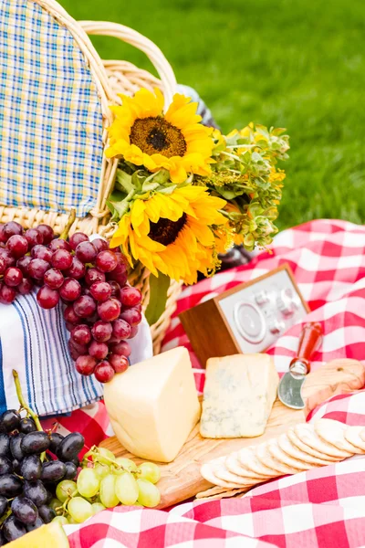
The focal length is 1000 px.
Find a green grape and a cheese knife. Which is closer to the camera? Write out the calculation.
Green grape: pixel (109, 491), depth: about 100.7 cm
Cheese knife: pixel (299, 366), depth: about 120.0 cm
Comparison: 100.7 < 120.0
Answer: green grape
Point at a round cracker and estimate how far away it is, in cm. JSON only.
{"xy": [298, 452], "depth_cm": 104.1}
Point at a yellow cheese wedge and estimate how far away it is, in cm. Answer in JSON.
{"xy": [154, 405], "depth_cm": 105.9}
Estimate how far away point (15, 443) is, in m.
1.01
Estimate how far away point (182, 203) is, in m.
1.07
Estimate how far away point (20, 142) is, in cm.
121.5
